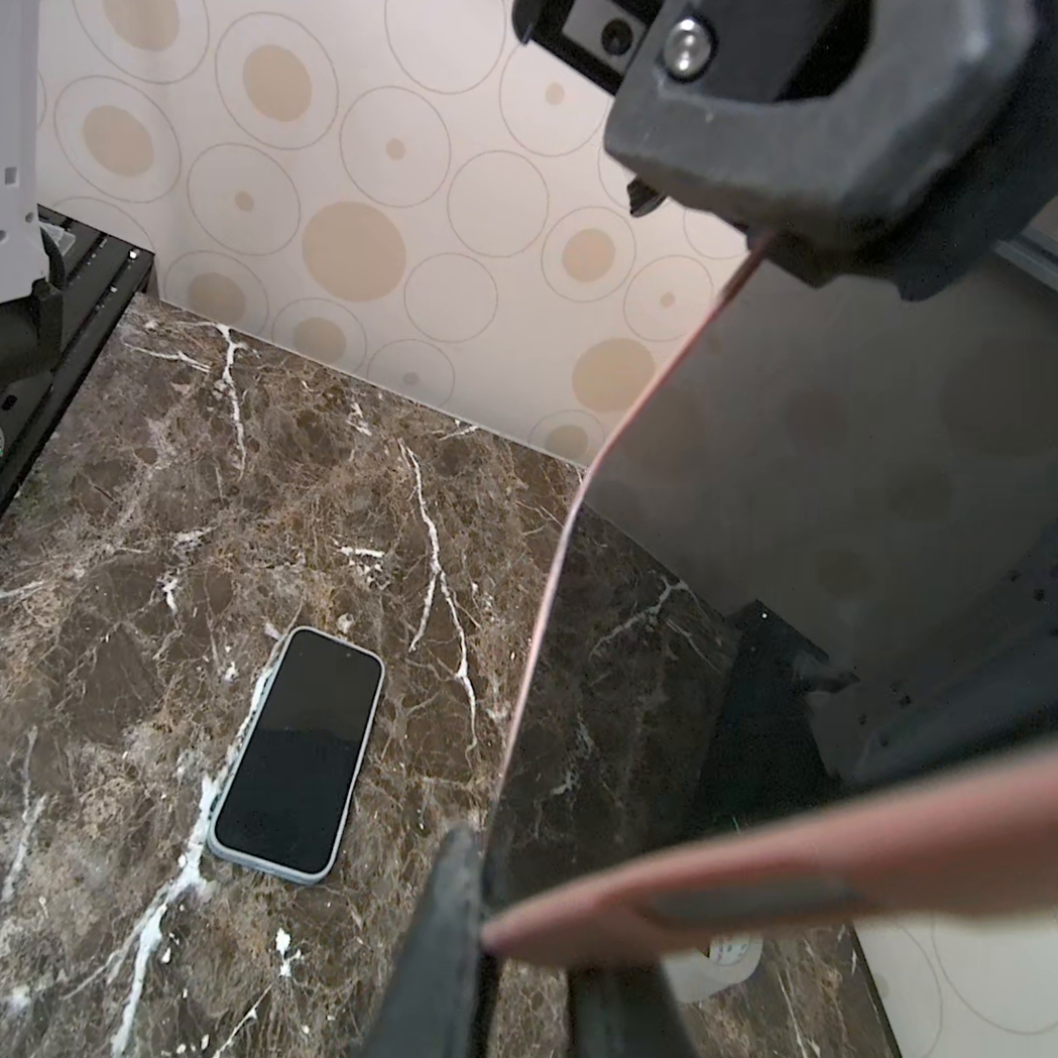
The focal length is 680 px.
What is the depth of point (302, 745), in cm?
43.3
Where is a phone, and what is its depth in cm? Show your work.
Location: (290, 789)
Edges: (246, 735), (356, 778)
Size in the image = sqrt((356 - 246)^2 + (778 - 735)^2) = 118 px
Actual size: about 7.5 cm
Depth = focal length * actual size / size in the image = 680 * 7.5 / 118 = 43.2 cm
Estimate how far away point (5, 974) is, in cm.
30.8
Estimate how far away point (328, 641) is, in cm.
49.4
